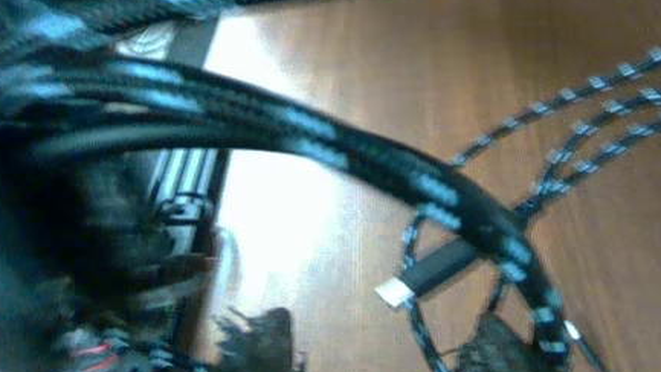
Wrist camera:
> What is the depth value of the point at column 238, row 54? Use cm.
It's about 65.2 cm away.
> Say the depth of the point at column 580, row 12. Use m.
Its depth is about 0.565 m.
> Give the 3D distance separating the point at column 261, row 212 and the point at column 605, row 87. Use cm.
Approximately 38.0 cm.
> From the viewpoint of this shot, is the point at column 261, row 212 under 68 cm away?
yep
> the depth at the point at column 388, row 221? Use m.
Its depth is about 0.459 m.
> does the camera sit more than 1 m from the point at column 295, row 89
nope
